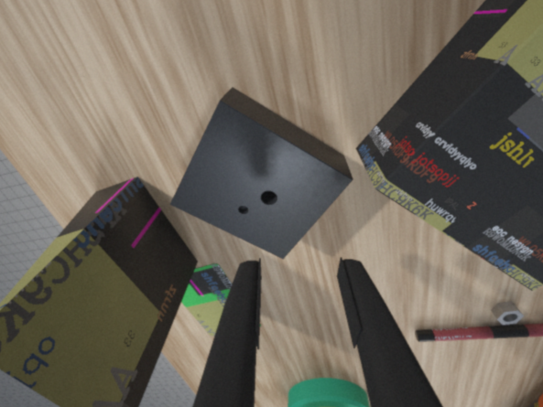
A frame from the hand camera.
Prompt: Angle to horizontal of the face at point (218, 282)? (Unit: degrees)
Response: approx. 0°

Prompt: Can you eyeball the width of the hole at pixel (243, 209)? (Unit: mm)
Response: approx. 6 millimeters

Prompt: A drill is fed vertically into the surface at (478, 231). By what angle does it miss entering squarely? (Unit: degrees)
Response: approx. 0°

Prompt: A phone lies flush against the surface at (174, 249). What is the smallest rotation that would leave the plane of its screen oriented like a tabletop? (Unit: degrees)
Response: approx. 90°

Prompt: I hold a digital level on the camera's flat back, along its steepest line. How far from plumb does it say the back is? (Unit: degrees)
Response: approx. 56°

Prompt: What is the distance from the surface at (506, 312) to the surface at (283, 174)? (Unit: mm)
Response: approx. 213 millimeters

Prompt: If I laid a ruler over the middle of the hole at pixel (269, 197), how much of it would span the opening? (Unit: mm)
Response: approx. 9 millimeters

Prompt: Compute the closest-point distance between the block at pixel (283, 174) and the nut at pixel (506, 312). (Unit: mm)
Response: approx. 179 millimeters

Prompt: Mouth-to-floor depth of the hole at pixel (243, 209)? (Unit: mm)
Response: approx. 4 millimeters

